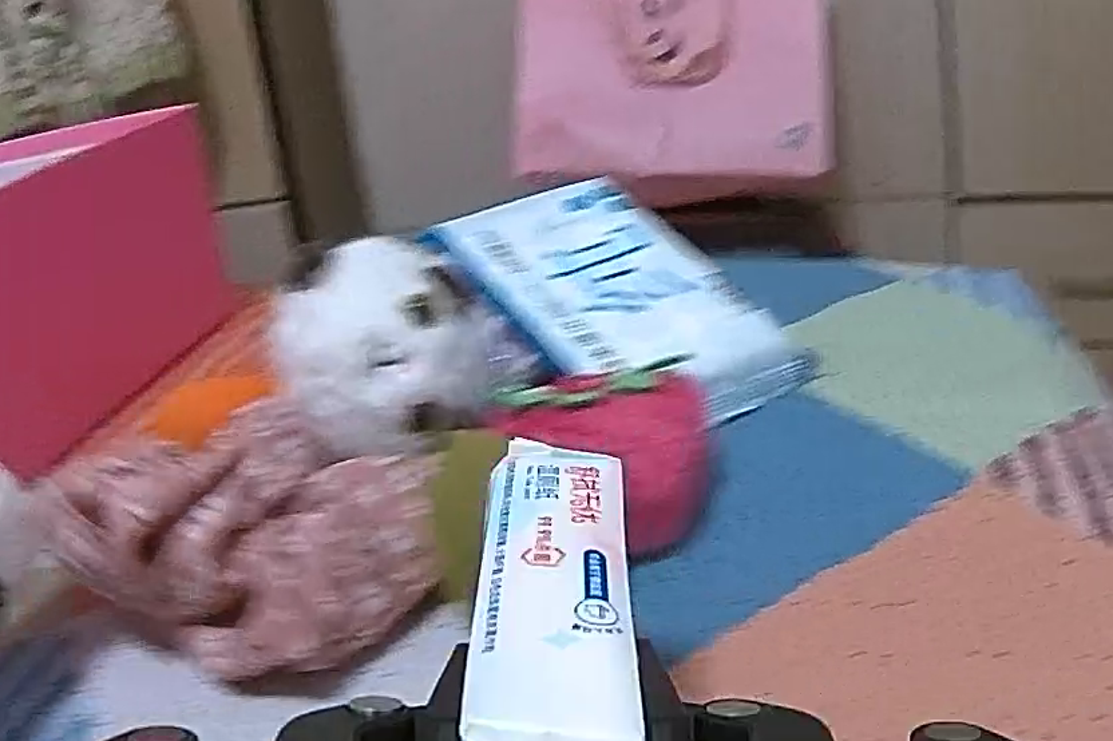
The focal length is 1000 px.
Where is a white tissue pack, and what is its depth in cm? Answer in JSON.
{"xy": [553, 726], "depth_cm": 10.1}
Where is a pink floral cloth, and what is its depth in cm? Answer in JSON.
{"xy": [270, 557], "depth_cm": 22.5}
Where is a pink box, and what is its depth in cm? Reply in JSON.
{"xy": [18, 285], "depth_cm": 33.4}
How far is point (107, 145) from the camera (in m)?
0.382
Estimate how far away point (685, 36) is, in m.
0.932
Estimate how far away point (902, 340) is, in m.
0.365
